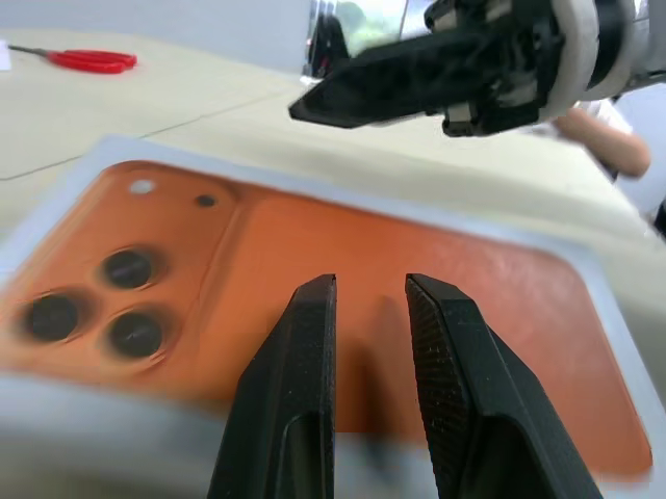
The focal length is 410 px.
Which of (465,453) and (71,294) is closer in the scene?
(465,453)

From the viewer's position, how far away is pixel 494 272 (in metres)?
0.14

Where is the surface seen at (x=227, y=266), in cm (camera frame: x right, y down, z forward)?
(-3.0, 0.4, 11.4)

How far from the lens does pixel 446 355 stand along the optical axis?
0.07 metres

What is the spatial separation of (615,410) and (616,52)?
152 mm

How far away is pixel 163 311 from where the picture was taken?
9.7 cm

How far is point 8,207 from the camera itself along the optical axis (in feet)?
0.58

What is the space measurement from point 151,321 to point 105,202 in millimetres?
52

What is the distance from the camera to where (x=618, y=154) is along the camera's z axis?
36.11 inches

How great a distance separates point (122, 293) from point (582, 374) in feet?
0.41

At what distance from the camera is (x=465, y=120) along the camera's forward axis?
176 mm

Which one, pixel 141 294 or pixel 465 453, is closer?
pixel 465 453

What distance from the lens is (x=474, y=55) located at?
0.501ft

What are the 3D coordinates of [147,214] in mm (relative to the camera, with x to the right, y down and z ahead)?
(-55, -11, 118)

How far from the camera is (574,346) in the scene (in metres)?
0.12

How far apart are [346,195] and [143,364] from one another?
0.09 meters

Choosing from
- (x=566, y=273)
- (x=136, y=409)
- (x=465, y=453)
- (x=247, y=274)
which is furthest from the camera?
(x=566, y=273)

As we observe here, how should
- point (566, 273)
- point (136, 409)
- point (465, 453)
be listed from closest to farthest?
point (465, 453) < point (136, 409) < point (566, 273)

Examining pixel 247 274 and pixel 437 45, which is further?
pixel 437 45

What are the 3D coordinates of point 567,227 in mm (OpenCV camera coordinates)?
(170, -19, 301)

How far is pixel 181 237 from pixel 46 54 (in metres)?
0.51

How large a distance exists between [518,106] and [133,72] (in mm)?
471

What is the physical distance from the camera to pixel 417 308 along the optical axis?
0.09m
